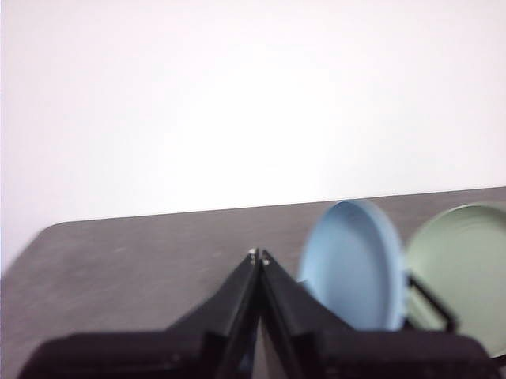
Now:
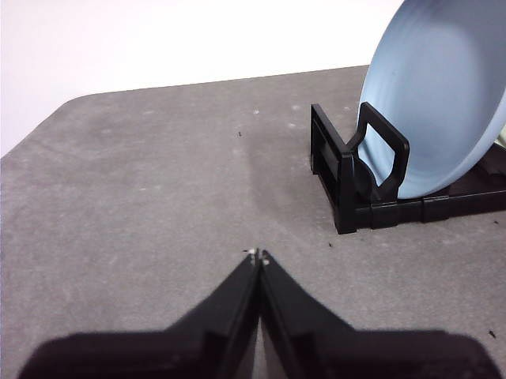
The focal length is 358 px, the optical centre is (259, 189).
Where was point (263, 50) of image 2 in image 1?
[224, 187]
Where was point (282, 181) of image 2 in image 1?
hidden
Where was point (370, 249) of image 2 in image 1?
out of view
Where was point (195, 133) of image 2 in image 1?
[162, 277]
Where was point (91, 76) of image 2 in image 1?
[67, 206]
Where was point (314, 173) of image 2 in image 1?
hidden
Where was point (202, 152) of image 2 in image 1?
[167, 302]
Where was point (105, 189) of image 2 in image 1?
hidden
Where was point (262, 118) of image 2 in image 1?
[221, 261]
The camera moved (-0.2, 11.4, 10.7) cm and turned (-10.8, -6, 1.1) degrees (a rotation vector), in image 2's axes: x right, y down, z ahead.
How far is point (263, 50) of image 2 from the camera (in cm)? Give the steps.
Match in image 1: (224, 187)
Lens distortion: small
With the camera's turn undone = (224, 187) rotated by (10.8, 6, -1.1) degrees = (261, 119)
Disparity in y = 119 − 50 = 69 px
Pixels from centre = 119 − 189 = -70 px
Depth = (focal length × move down − pixels from centre × move ahead) ÷ disparity = (358 × 11.4 − (-70) × 10.7) ÷ 69 = (4081.2 − (-749)) ÷ 69 = 4830.2 ÷ 69 = 70.0 cm
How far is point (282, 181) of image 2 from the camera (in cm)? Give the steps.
Match in image 1: hidden, so can't triangulate
Depth by eye ≈ 39.1 cm
